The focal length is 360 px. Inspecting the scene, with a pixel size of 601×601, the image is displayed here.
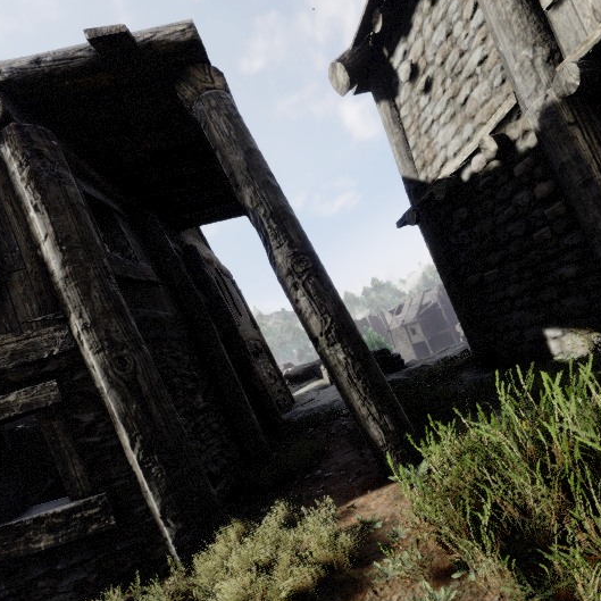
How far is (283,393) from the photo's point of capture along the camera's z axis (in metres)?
12.0

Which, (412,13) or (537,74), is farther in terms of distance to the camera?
(412,13)

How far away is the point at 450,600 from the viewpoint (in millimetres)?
1600

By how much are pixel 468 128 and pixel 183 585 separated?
6.13 metres

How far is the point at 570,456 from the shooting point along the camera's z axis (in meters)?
1.73

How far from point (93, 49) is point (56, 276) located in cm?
243

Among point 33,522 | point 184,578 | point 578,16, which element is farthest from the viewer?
point 578,16

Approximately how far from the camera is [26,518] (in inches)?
129

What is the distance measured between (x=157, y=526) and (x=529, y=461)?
3081mm

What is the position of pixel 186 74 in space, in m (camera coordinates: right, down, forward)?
(-1.23, -2.47, 4.14)

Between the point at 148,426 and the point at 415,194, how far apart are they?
18.3 feet

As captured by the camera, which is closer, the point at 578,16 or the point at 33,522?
the point at 33,522

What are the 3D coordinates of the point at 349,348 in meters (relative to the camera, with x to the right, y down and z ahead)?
(0.45, 0.44, 3.24)

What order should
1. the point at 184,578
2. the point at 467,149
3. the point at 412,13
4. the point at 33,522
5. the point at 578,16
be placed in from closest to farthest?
the point at 184,578, the point at 33,522, the point at 578,16, the point at 467,149, the point at 412,13

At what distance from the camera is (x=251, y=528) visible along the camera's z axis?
2843 mm

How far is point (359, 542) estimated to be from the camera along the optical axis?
2437 millimetres

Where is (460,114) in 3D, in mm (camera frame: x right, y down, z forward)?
(2307, -2653, 5224)

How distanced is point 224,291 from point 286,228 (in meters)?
7.59

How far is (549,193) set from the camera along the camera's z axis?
4.20m

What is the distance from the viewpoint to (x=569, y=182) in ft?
12.8

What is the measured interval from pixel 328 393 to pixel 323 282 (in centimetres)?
877

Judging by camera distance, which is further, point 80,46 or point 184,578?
point 80,46

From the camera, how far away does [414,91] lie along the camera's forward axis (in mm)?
6052
